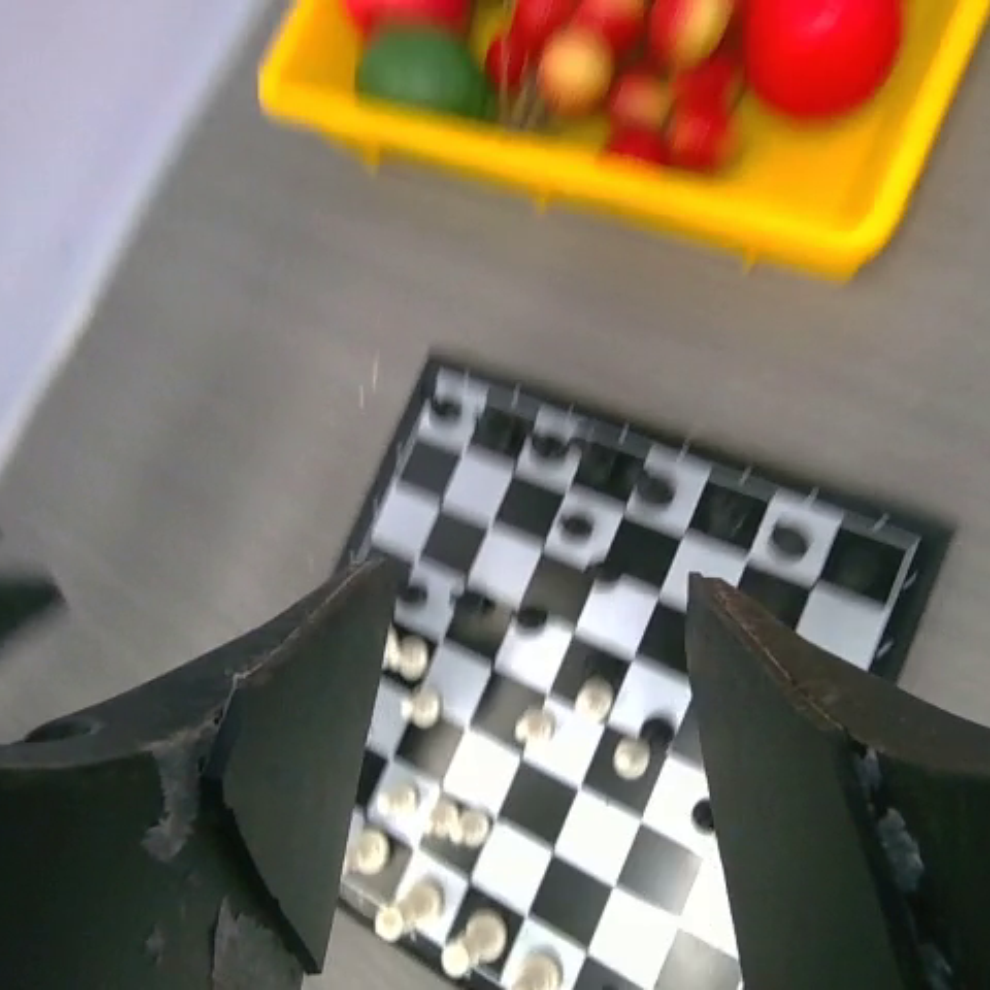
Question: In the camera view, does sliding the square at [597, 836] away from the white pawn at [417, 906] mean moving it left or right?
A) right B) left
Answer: A

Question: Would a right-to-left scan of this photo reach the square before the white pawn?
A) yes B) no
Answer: A

